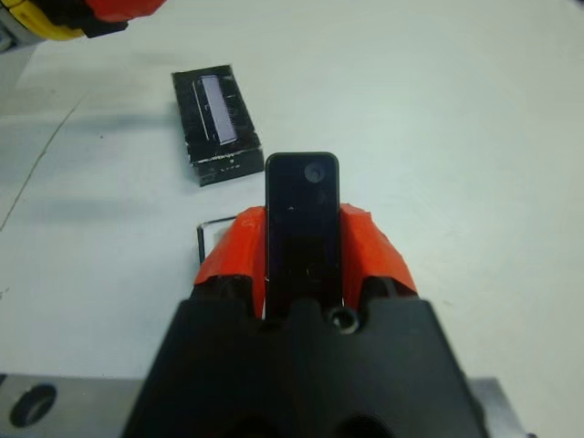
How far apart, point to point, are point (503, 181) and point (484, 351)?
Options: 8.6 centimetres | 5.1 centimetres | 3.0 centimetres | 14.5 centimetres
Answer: 14.5 centimetres
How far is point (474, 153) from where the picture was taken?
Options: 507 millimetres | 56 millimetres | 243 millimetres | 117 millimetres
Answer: 243 millimetres
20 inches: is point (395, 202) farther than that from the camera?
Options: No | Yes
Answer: No
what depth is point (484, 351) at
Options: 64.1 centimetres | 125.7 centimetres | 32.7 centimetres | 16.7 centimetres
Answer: 16.7 centimetres
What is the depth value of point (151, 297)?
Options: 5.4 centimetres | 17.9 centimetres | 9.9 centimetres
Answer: 17.9 centimetres
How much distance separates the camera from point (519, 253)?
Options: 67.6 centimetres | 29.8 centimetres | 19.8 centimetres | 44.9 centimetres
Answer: 19.8 centimetres
